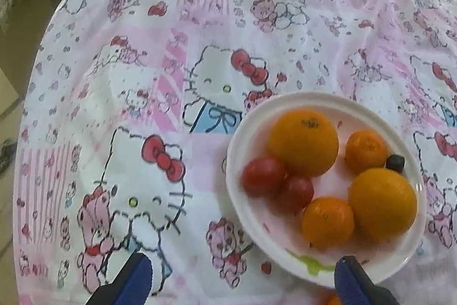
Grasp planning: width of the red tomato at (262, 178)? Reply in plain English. I'd put it at 0.037 meters.
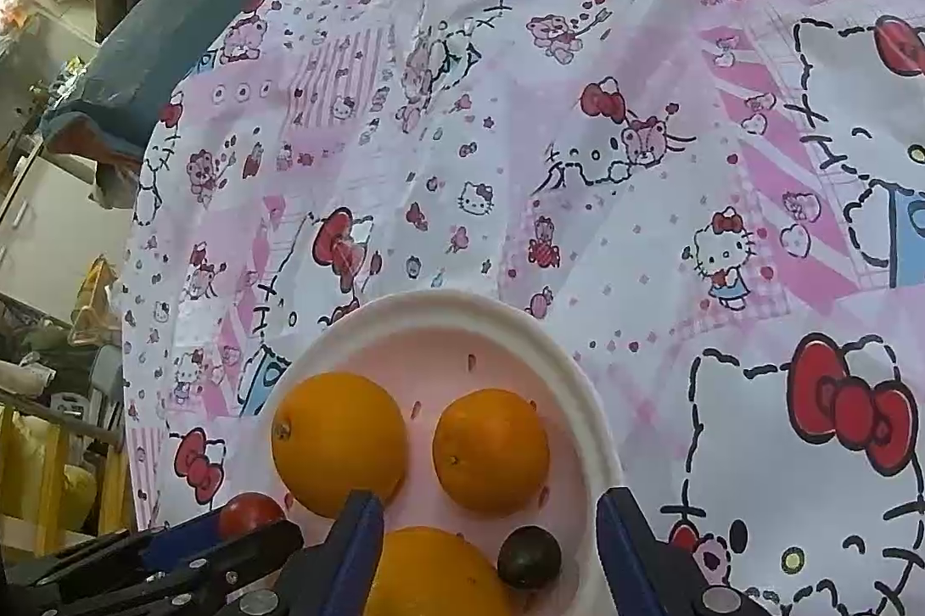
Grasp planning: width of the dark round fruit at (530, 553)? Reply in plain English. I'd put it at 0.022 meters.
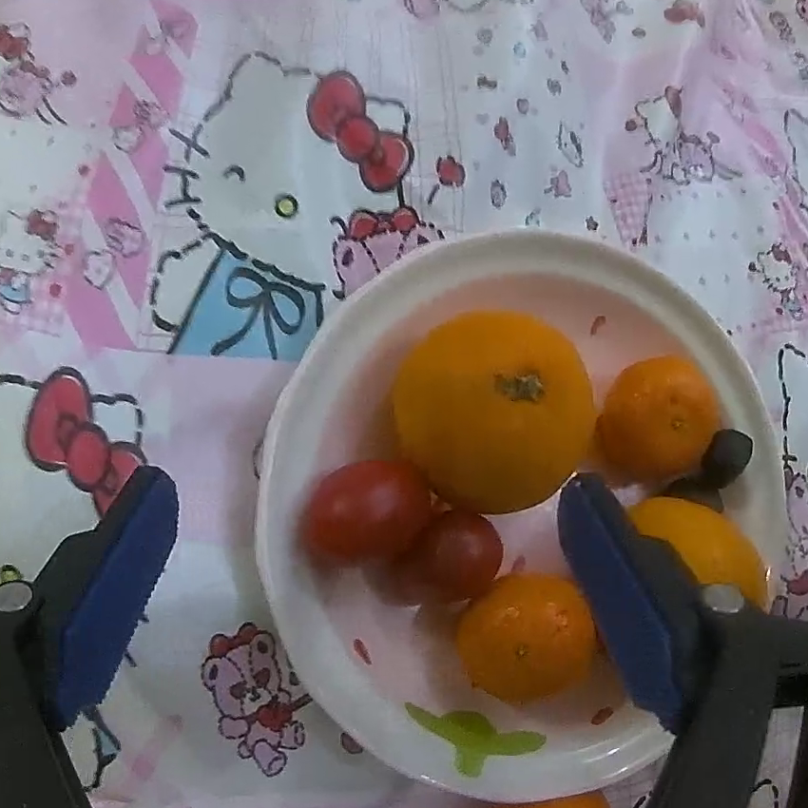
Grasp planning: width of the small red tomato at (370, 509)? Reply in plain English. I'd put it at 0.037 meters.
